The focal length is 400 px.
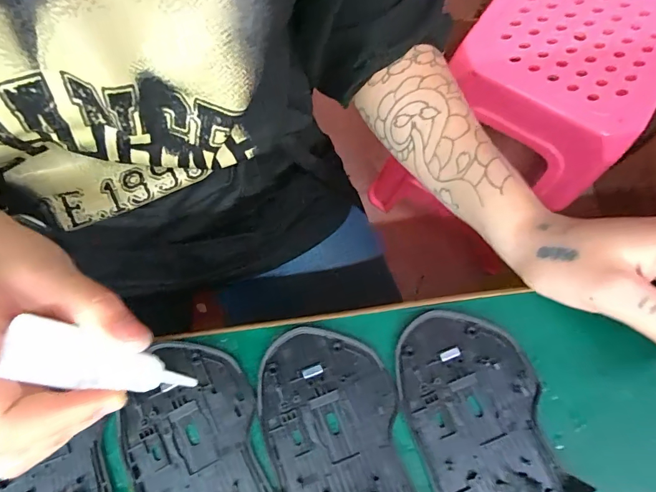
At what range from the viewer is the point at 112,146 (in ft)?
0.83

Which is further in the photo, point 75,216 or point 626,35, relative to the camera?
point 626,35

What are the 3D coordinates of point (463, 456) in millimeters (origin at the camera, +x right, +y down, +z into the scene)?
(71, 112, 217)

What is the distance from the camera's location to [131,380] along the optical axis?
167 mm

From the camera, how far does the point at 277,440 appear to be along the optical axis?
0.21 metres

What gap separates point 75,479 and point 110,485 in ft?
0.06

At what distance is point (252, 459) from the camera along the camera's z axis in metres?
0.21

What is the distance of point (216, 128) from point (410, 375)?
0.19 m

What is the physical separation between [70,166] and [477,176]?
0.29 m

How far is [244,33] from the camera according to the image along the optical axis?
0.21m

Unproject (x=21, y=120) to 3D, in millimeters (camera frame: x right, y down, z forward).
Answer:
(-169, -69, 211)

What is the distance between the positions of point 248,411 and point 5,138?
209mm

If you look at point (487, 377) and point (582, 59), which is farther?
point (582, 59)

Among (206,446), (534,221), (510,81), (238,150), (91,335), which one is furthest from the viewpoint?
(510,81)

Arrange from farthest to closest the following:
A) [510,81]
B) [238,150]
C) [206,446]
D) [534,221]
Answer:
1. [510,81]
2. [238,150]
3. [534,221]
4. [206,446]

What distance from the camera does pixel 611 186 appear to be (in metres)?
1.10

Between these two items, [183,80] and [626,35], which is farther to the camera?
[626,35]

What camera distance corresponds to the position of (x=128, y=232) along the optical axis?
1.017ft

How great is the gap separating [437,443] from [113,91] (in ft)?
0.84

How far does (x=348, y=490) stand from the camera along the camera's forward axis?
20.7 cm

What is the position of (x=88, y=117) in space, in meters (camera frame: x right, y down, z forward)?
(-0.143, -0.076, 0.231)

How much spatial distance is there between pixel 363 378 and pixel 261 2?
0.661ft

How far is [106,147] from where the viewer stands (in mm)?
255
